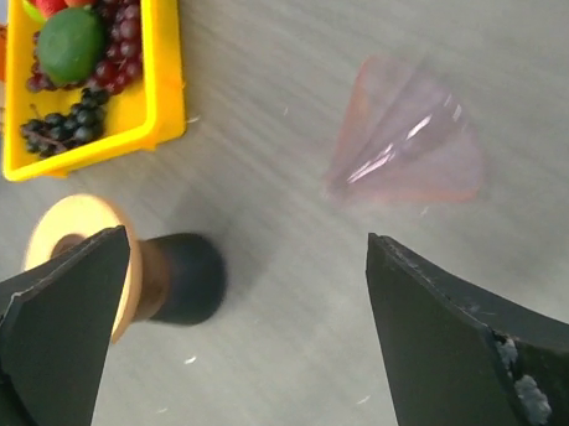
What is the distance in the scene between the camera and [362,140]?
1.332ft

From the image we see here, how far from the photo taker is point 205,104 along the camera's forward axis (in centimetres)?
49.1

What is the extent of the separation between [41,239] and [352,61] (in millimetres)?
297

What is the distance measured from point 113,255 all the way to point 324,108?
0.32 metres

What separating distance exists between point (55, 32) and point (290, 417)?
1.428 ft

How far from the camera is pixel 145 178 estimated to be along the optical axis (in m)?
0.52

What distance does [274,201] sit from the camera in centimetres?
44.1

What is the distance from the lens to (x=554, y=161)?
0.34 metres

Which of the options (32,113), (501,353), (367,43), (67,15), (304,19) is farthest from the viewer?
(32,113)

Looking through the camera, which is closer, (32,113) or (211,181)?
(211,181)

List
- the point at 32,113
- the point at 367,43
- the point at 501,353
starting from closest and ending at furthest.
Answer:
the point at 501,353
the point at 367,43
the point at 32,113

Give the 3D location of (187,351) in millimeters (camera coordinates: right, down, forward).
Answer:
(-94, 134, 473)

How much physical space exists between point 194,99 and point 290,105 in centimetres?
11.7

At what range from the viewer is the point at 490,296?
9.9 cm

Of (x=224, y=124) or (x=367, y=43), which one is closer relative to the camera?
(x=367, y=43)

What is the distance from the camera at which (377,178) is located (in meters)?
0.40

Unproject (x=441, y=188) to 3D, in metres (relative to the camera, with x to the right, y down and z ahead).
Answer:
(0.118, -0.019, 0.372)

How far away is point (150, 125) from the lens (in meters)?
0.44

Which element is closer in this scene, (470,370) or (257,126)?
(470,370)

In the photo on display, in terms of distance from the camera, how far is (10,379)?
79mm

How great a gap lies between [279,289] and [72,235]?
178 millimetres

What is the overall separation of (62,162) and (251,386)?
0.30m

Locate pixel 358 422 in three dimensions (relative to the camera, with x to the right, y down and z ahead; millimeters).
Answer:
(57, 162, 388)
